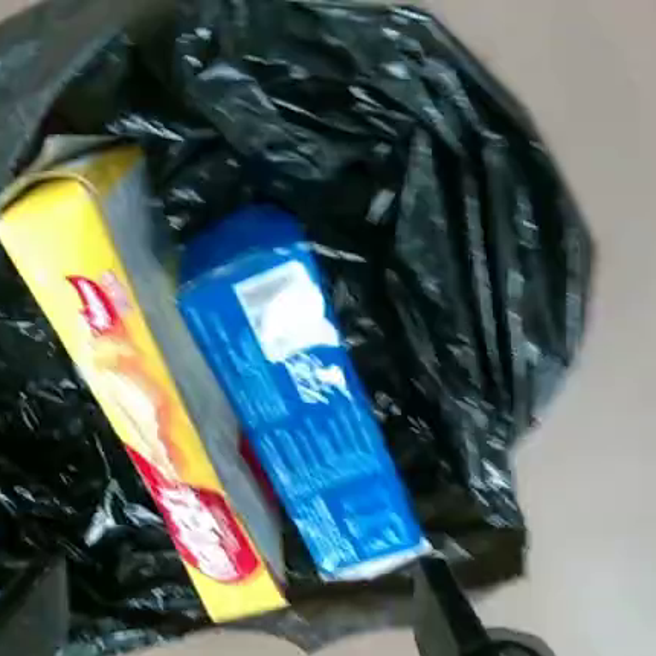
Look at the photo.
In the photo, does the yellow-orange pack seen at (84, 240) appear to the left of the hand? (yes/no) yes
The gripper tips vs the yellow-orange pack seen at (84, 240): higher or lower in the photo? lower
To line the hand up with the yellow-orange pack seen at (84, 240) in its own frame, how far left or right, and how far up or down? left: 5.1 centimetres / up: 8.8 centimetres
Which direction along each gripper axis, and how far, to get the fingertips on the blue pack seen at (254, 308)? left: 0.1 centimetres / up: 6.6 centimetres / forward: 7.6 centimetres
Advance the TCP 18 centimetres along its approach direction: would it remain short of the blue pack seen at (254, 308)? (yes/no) no
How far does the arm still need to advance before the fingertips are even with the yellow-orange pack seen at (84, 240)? 3.5 centimetres
